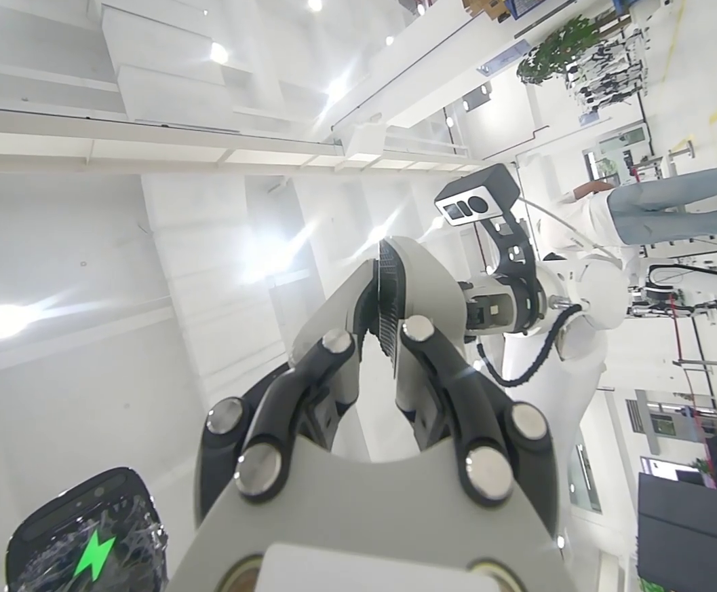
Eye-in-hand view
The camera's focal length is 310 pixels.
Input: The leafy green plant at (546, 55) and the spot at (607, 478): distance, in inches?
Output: About 308.3 inches apart.
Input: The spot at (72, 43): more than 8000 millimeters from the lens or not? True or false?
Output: False
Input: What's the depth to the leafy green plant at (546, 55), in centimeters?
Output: The camera is 401.2 centimeters from the leafy green plant at (546, 55).
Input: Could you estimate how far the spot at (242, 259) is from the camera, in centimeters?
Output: Somewhere near 517.8 centimeters.
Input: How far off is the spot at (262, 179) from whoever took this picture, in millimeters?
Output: That's 5386 millimeters.
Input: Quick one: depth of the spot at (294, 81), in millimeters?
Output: I'd say 4828 millimeters.
